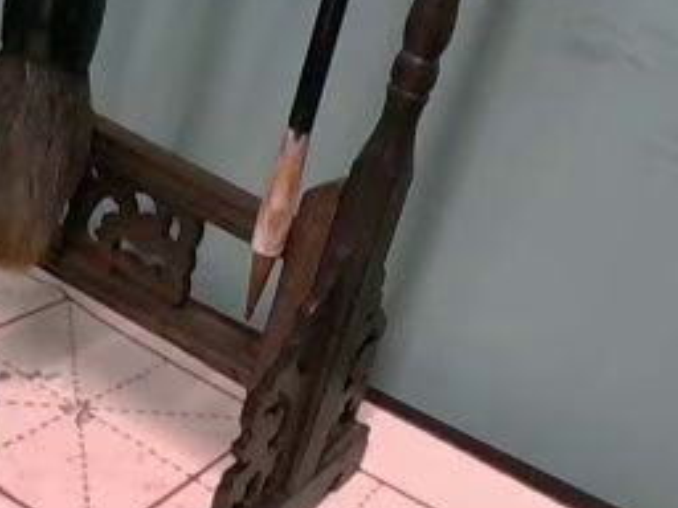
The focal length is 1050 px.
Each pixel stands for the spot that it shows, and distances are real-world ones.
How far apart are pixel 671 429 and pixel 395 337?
0.119 meters

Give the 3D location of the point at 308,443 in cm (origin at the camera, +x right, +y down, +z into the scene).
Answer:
(-0.9, 5.8, 32.1)

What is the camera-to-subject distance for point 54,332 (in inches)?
16.36

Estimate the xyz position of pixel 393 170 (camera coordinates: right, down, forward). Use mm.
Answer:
(15, -22, 286)

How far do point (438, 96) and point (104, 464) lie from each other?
0.180 meters

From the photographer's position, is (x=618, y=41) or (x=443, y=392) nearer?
(x=618, y=41)

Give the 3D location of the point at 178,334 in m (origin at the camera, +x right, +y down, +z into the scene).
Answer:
(-0.048, 0.026, 0.336)

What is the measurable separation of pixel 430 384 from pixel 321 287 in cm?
15.2

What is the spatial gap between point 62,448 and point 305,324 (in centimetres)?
11.2

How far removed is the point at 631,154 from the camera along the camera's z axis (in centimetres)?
37.7

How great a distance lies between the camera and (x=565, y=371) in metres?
0.409

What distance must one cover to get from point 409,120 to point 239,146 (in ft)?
0.584

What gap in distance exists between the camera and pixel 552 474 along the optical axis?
0.420 meters

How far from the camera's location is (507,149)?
398 millimetres

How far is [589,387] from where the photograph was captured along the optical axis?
40.6cm

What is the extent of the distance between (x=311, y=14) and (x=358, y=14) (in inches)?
0.80

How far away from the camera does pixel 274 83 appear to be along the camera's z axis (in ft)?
1.429

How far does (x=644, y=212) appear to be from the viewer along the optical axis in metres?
0.380

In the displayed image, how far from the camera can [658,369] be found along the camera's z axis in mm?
391
